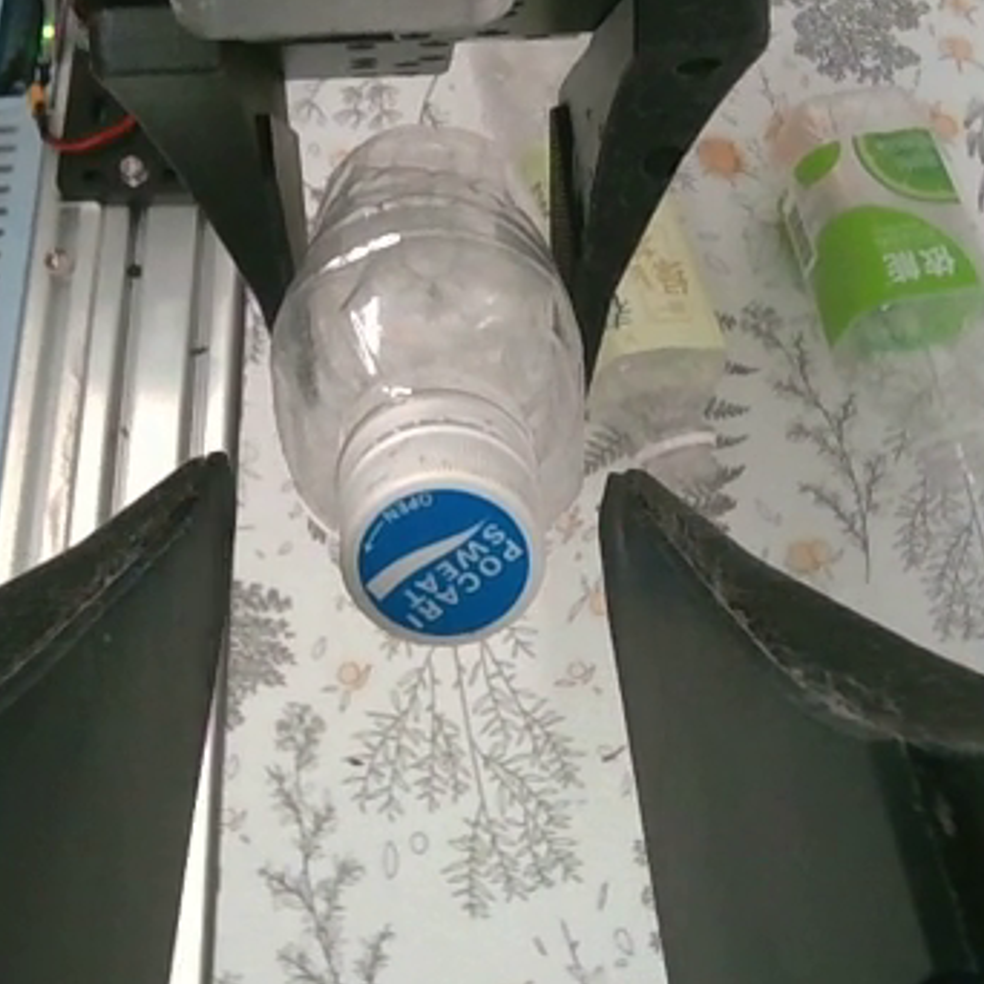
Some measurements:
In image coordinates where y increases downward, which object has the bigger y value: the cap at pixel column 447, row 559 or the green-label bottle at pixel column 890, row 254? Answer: the cap
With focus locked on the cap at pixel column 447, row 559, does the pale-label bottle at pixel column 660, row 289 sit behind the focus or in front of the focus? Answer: behind the focus
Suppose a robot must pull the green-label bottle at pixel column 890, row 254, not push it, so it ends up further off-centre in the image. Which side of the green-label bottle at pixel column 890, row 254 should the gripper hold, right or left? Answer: right
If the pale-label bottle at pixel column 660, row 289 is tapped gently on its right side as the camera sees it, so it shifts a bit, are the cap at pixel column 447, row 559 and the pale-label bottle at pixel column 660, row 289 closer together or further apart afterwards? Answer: closer together
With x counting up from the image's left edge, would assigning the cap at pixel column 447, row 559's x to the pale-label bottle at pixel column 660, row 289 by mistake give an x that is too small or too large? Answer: too small
